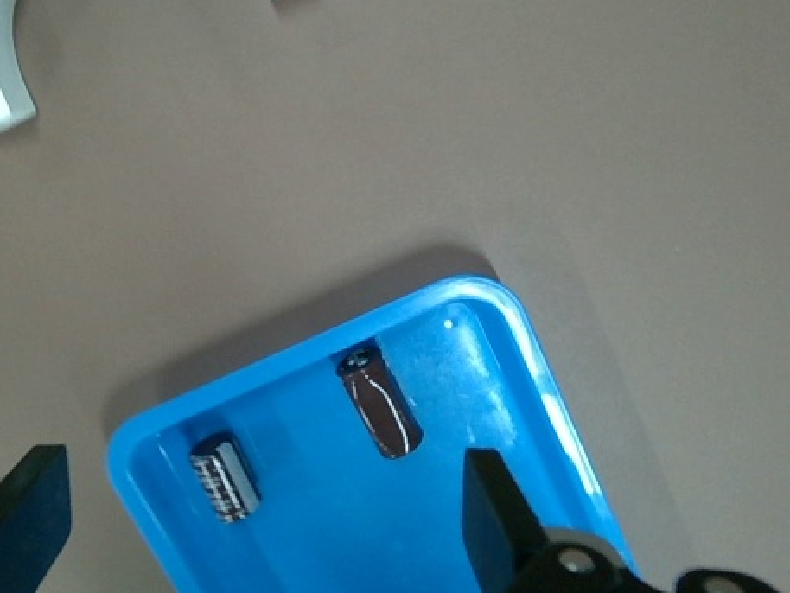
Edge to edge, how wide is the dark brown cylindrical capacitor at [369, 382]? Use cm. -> 2.6 centimeters
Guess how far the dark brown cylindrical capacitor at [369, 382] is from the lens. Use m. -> 0.384 meters
